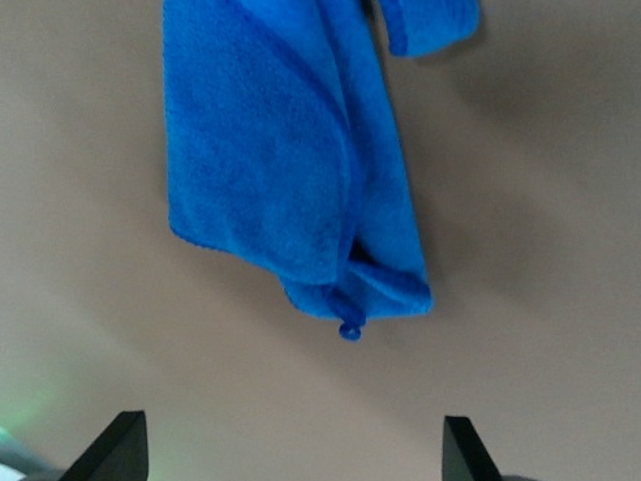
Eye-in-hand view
Prompt: Estimate the camera's range to the towel at (289, 147). Report lengths in metres. Round it. Just the number.
Response: 0.20

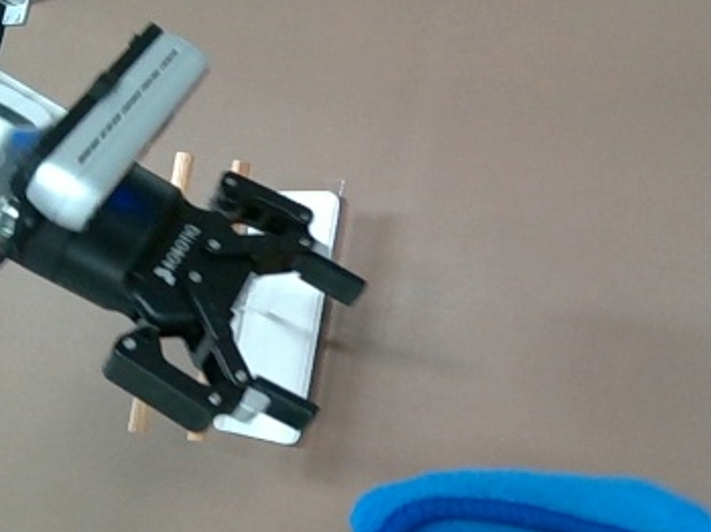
Prompt: Estimate the camera's range to the spot at (376, 204). Report lengths in metres. Round it. Just the number.
Response: 0.75

